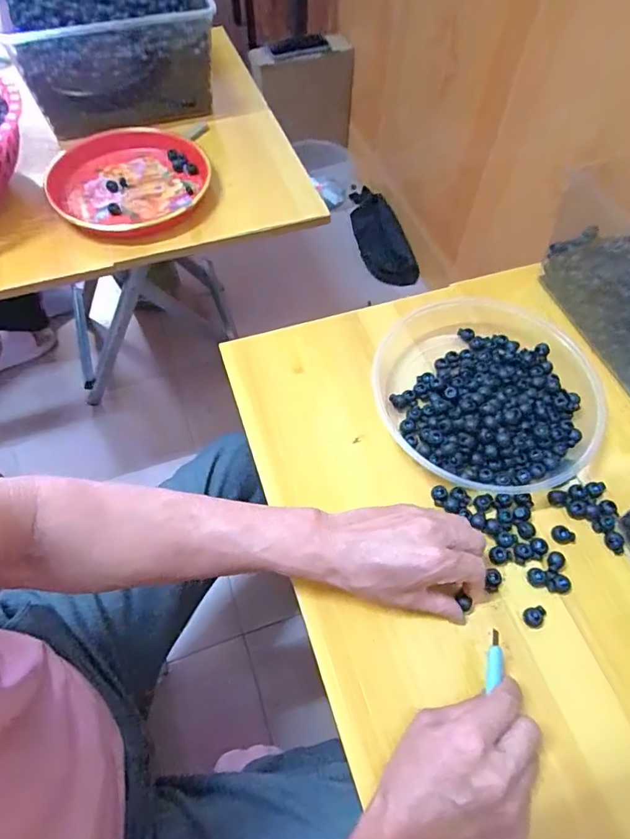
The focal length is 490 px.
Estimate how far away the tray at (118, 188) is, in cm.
68.1
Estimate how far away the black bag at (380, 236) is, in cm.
138.7
